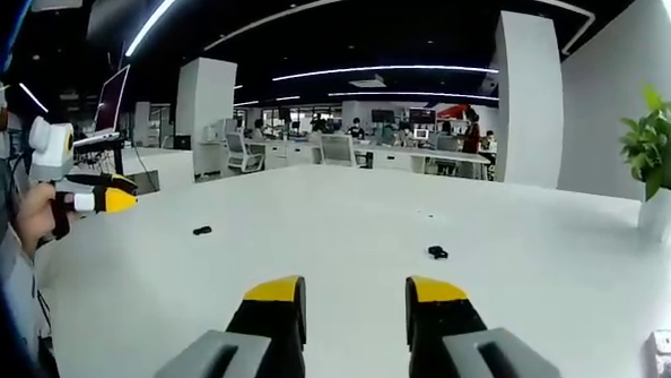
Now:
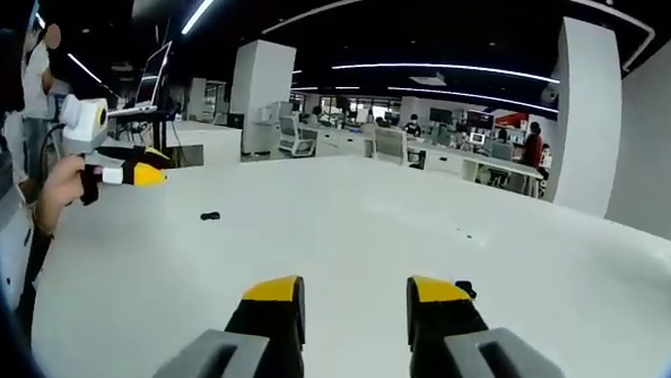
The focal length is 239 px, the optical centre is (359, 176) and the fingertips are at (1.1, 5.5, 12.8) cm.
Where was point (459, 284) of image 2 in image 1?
[432, 251]
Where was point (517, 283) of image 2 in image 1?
[484, 249]
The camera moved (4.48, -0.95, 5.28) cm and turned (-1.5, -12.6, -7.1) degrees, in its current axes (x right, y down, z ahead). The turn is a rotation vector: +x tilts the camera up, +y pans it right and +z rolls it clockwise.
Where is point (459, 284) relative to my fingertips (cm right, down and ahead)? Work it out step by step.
In image 1: (432, 251)
Lens distortion: too large to triangulate
Depth by eye ≈ 24.4 cm
Right of the camera ≈ 11.8 cm
Down from the camera ≈ 12.8 cm
From the fingertips = (right, down, depth) - fingertips = (11.8, 12.8, 24.4) - (1.1, 5.5, 12.8) = (10.7, 7.3, 11.6) cm
Would closing now pinch that exact spot? no
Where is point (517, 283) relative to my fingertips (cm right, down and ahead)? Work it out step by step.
In image 1: (484, 249)
Lens distortion: too large to triangulate
Depth by eye ≈ 25.7 cm
Right of the camera ≈ 22.4 cm
Down from the camera ≈ 15.1 cm
From the fingertips = (right, down, depth) - fingertips = (22.4, 15.1, 25.7) - (1.1, 5.5, 12.8) = (21.3, 9.6, 12.9) cm
Would closing now pinch that exact spot? no
